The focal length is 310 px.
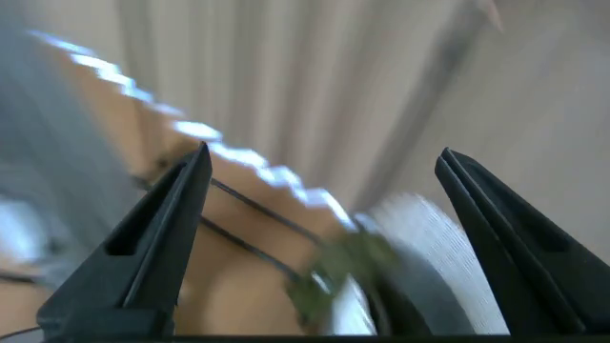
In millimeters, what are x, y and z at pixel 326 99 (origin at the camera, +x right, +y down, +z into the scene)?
(75, -213, 939)

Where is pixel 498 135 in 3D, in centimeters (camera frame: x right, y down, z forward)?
(50.9, -8.8, 79.7)

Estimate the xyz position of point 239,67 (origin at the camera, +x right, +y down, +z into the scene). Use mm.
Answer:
(-193, -321, 970)

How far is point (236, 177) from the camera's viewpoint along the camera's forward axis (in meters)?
1.19

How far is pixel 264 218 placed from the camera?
108.8 cm

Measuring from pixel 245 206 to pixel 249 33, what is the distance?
0.57m

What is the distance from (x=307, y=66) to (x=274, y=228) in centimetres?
54.2

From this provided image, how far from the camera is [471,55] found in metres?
0.71

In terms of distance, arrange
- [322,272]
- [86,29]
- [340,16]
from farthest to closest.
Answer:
[86,29] > [340,16] > [322,272]

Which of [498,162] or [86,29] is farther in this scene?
[86,29]

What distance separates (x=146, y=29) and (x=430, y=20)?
0.90m

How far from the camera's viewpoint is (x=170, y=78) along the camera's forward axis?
3.667 feet

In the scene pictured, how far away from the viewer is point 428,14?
68.9 centimetres

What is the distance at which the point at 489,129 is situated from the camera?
79.4 centimetres

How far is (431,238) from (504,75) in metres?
0.41

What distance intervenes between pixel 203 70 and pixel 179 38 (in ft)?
0.40

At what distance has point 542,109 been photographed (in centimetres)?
72.7

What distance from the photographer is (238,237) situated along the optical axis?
1.02 meters

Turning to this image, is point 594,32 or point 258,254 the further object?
point 258,254

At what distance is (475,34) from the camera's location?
68.0cm

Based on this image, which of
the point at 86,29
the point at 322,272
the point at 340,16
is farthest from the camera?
the point at 86,29

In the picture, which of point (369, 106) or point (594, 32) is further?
point (369, 106)

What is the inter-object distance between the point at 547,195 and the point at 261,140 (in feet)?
2.99
